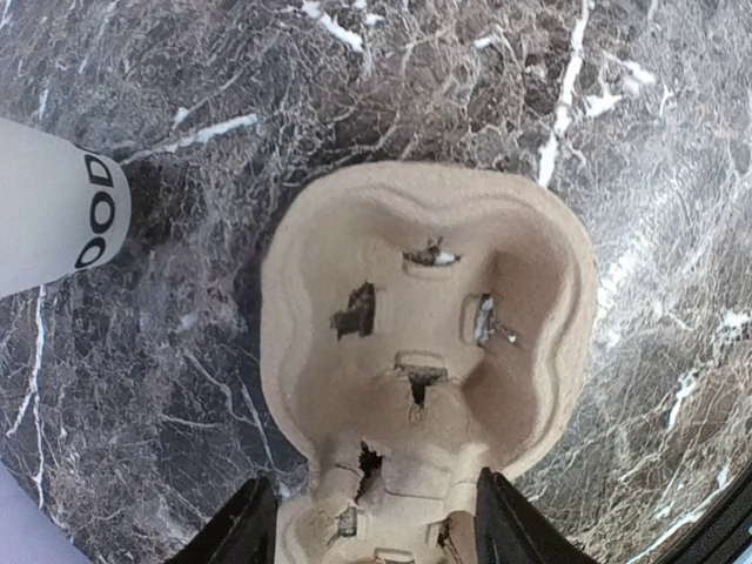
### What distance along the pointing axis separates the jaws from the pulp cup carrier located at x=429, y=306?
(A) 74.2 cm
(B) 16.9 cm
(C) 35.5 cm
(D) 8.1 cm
D

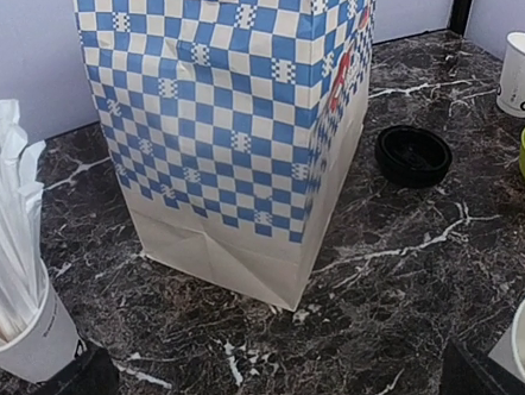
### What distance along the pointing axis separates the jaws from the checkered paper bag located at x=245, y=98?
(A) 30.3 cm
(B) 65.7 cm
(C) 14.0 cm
C

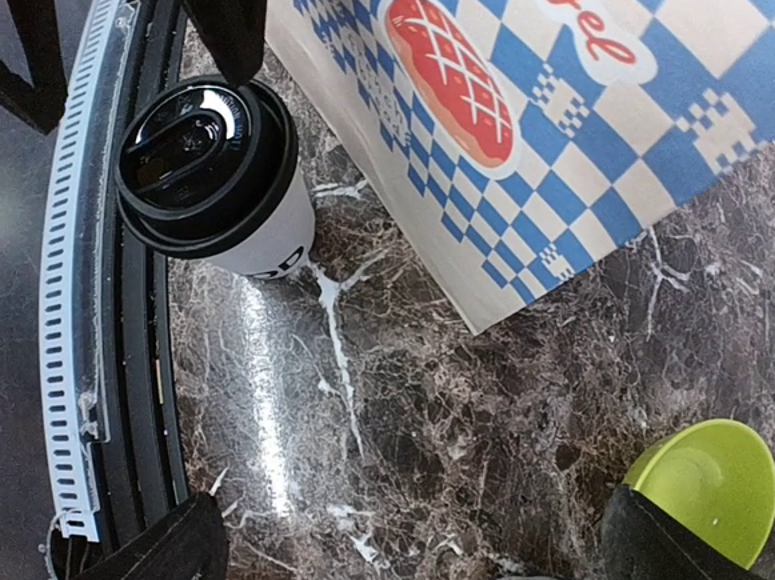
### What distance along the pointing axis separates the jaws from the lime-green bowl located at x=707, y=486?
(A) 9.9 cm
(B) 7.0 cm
A

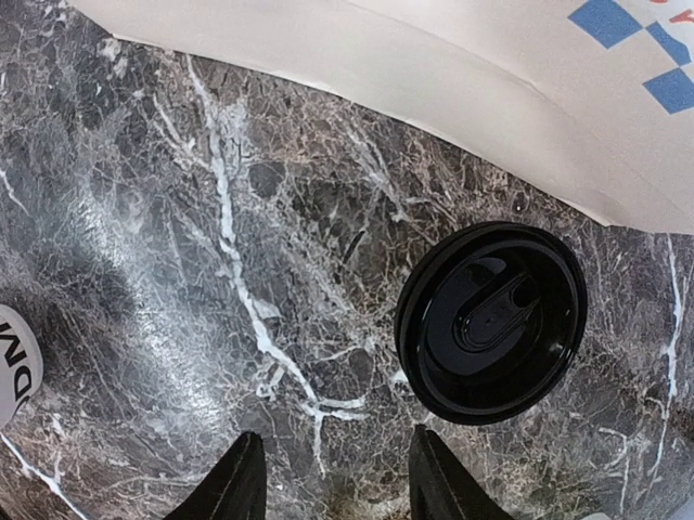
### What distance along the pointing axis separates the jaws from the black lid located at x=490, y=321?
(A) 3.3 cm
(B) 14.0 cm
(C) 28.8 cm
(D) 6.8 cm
D

